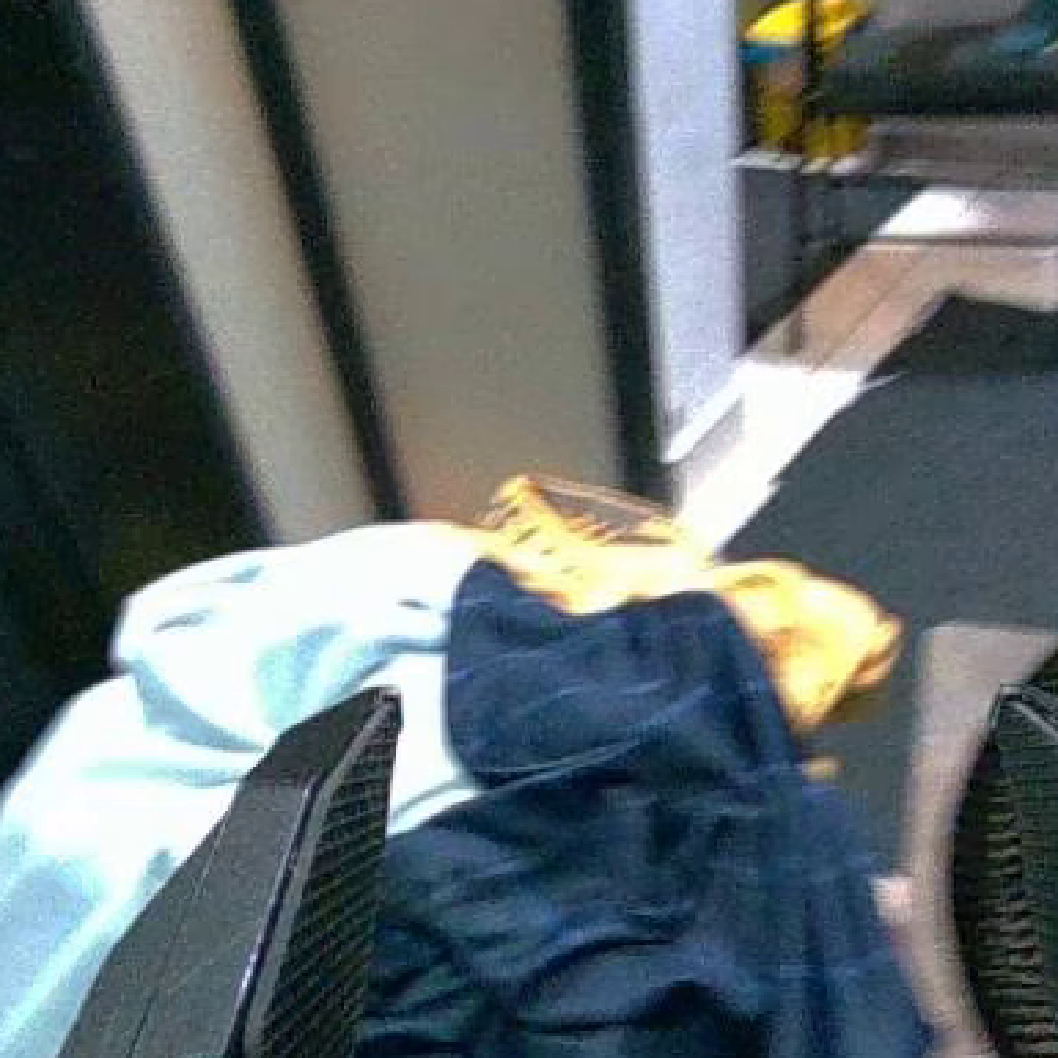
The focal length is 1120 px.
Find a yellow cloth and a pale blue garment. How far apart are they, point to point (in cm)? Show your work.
Yellow cloth: at (586, 548), depth ≈ 47.7 cm
Pale blue garment: at (243, 644), depth ≈ 37.2 cm
Offset across the image ≈ 12.0 cm
Depth offset = 47.7 − 37.2 = 10.5 cm
Total distance = √(offset across the image² + depth offset²) = √(12.0² + 10.5²) = 15.9 cm
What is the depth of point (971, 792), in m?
0.46
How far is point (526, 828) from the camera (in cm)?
29.9
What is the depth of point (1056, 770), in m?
0.10
